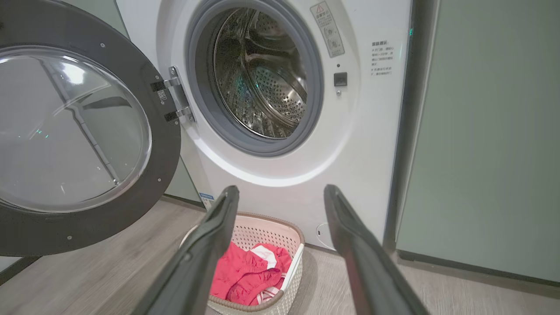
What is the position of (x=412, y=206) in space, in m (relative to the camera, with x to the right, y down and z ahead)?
(0.277, 0.066, 0.445)

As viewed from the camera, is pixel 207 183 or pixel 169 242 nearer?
pixel 207 183

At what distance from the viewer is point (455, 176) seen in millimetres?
377

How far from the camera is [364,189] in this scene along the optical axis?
18.05 inches

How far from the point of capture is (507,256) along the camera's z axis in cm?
41.4

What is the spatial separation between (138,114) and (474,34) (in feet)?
2.044

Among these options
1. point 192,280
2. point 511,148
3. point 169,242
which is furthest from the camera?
point 169,242

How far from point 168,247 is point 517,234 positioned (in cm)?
96.8

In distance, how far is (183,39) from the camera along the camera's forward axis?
0.468 meters

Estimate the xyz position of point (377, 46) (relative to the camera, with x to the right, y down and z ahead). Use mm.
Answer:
(143, -191, 310)

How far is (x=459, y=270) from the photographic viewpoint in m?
0.543

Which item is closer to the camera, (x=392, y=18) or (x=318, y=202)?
(x=392, y=18)

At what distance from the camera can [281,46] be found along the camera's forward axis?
2.394 ft

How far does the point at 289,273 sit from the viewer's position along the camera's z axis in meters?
0.426

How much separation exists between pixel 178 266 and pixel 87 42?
53.9 centimetres

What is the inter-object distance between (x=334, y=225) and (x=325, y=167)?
0.391 m

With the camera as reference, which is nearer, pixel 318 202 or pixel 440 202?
pixel 440 202

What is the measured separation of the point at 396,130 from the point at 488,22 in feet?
0.576

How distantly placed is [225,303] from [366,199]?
362 millimetres

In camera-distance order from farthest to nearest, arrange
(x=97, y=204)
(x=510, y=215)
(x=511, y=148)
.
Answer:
(x=97, y=204) → (x=510, y=215) → (x=511, y=148)

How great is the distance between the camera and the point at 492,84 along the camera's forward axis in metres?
0.287

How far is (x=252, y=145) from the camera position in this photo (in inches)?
22.09

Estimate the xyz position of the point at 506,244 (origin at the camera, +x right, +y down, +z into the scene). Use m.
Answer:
(0.447, 0.136, 0.401)
